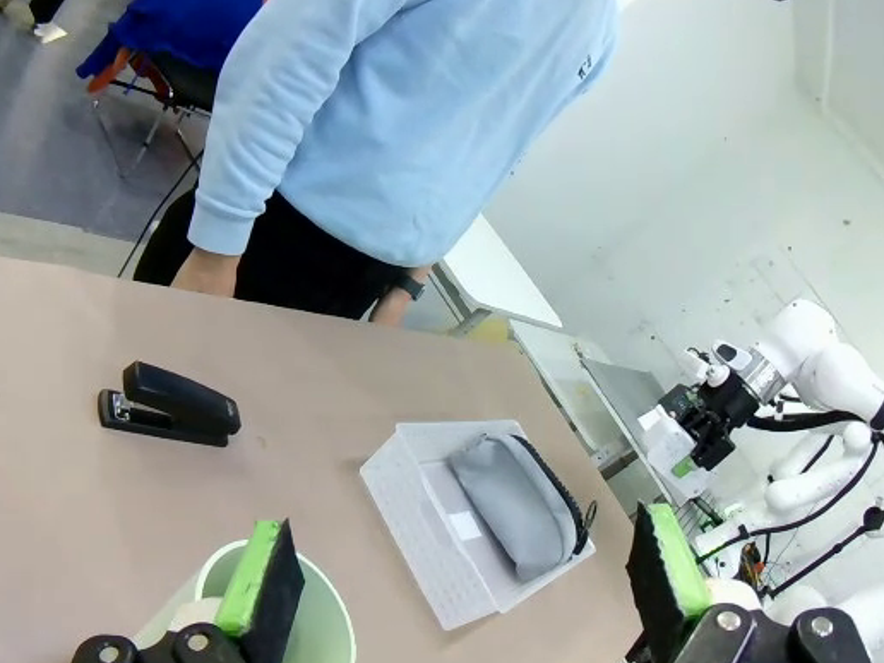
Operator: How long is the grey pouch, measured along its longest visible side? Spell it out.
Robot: Seven inches
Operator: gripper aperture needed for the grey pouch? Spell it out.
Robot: Four inches
